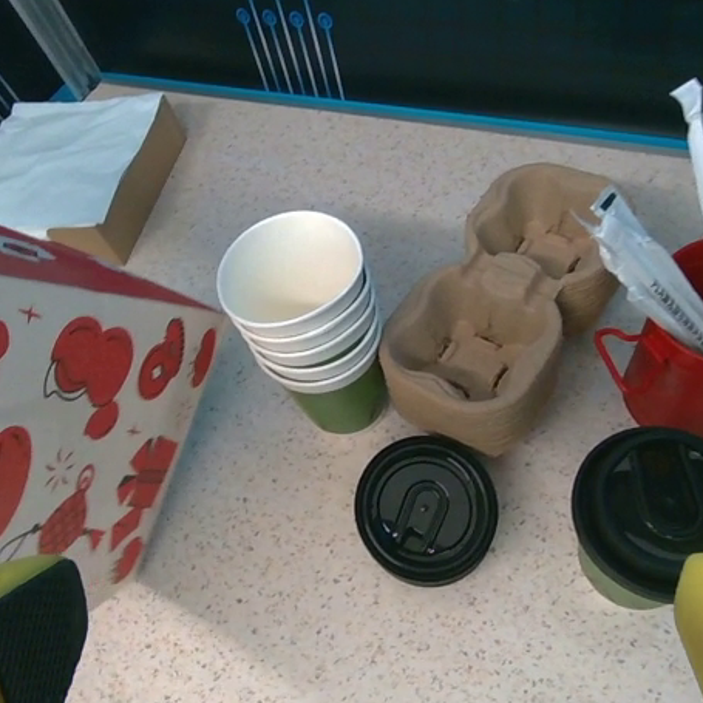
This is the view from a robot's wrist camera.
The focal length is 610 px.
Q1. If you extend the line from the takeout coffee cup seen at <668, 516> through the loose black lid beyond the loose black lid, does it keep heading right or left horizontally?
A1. left

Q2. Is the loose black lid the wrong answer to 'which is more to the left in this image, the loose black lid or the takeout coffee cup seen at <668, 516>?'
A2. no

